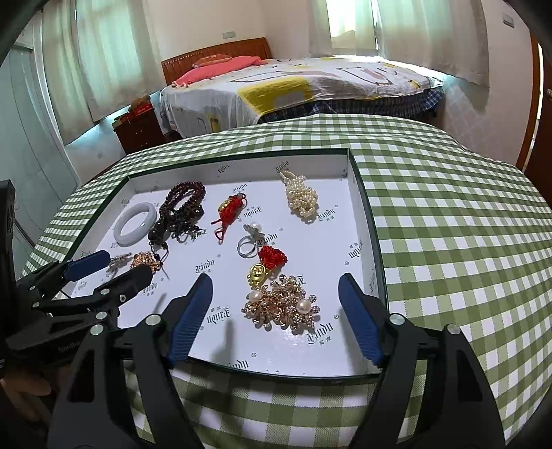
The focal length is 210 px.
Please tell me the depth of point <330, 382> as seen from the camera.
(A) 43.7 centimetres
(B) 9.8 centimetres
(C) 26.6 centimetres
(D) 16.2 centimetres
(B)
Could you tell me how far apart point <406, 85> and point <330, 382> really are?
(A) 122.6 centimetres
(B) 172.1 centimetres
(A)
Distance of point <406, 85> from the lens?
(A) 76.7 centimetres
(B) 121.6 centimetres
(A)
In terms of distance from the camera, does point <166, 94> exceed point <186, 319>?
(A) Yes
(B) No
(A)
How far is point <365, 365> from me, looking through this camera?
(A) 10.1 centimetres
(B) 5.5 centimetres
(A)
Is point <334, 357> or point <114, 183> the nearer one?
(A) point <334, 357>
(B) point <114, 183>
(A)
